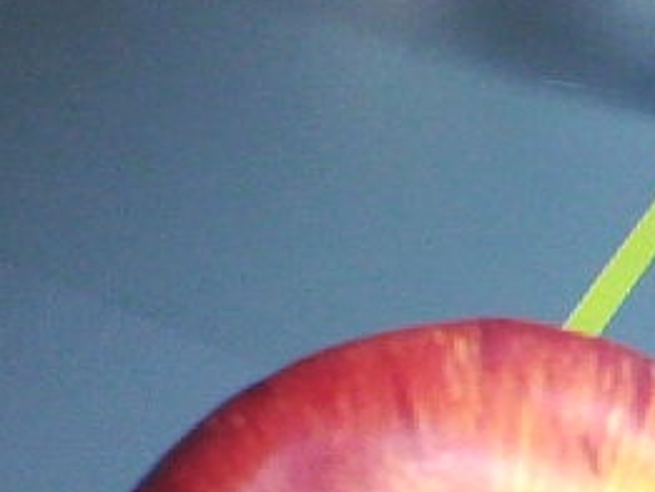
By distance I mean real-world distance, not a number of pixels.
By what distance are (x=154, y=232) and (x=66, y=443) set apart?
1.406 ft

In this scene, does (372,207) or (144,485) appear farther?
(372,207)

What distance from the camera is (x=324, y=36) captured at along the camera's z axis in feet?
7.798

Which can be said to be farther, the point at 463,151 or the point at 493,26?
the point at 493,26

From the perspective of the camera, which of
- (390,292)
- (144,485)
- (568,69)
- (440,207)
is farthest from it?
(568,69)

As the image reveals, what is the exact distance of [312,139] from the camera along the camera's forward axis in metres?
2.132

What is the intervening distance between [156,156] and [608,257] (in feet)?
2.601

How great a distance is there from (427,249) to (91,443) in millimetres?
565

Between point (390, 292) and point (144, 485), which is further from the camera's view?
point (390, 292)

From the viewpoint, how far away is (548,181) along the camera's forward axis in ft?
6.454

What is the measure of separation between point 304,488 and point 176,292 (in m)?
1.792

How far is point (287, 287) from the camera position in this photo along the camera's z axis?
185.7 cm

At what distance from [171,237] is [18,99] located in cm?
52.4

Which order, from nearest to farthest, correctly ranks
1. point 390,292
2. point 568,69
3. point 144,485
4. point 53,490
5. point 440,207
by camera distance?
point 144,485 < point 53,490 < point 390,292 < point 440,207 < point 568,69

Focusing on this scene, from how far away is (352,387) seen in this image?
0.105m

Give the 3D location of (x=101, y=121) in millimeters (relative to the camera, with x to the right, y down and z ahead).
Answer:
(-388, -214, 2240)

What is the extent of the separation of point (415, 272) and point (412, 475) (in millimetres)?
1750

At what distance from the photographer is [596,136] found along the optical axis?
2.043 metres

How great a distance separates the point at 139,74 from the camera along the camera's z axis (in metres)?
2.347

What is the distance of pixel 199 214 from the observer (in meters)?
2.010

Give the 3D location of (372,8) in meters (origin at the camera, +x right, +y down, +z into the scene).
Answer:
(0.089, -0.459, 2.437)

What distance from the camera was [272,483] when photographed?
0.101 meters

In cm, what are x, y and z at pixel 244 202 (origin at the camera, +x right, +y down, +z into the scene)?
(-13.1, -6.9, 202.4)
